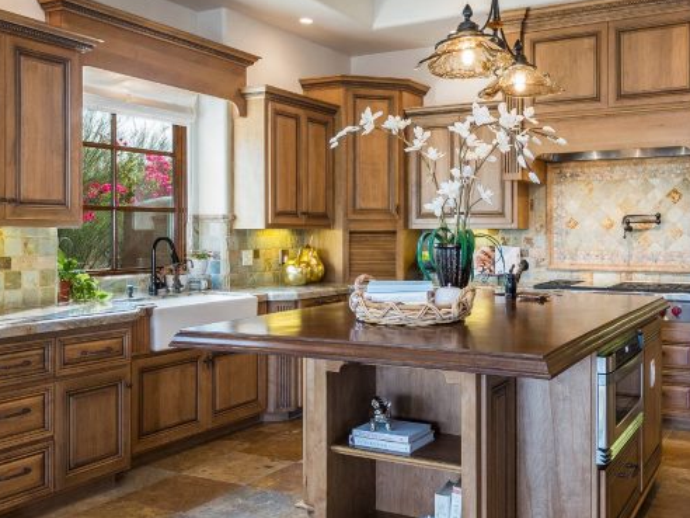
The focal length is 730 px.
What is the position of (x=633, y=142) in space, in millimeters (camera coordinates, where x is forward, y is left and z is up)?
(4814, -1952, 787)

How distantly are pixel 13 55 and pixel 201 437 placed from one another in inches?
94.5

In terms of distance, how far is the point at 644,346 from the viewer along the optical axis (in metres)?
3.16

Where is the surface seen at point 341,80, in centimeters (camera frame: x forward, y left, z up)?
(578, 3, 142)

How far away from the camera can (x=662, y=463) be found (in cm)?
398

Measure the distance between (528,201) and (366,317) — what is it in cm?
350

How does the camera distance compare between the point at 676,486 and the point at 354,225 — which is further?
the point at 354,225

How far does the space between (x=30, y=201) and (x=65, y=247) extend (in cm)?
94

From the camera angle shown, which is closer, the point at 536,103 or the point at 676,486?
the point at 676,486

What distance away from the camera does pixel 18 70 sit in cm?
353

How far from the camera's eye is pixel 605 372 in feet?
8.22

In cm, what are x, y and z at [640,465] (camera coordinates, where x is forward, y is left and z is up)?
(315, -128, -89)

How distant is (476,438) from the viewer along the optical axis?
229 centimetres

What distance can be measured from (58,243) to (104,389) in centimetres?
103

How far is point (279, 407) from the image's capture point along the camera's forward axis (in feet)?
16.6

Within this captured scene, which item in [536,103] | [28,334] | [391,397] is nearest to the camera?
[391,397]

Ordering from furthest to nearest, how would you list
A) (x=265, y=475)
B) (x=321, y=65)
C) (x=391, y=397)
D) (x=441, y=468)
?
(x=321, y=65), (x=265, y=475), (x=391, y=397), (x=441, y=468)

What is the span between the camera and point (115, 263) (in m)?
4.82

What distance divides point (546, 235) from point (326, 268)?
1.78 metres

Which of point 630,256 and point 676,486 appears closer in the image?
point 676,486

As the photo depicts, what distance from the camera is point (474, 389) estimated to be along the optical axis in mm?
2264

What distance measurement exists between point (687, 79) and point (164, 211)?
3.64 metres

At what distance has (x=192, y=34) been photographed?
15.7ft
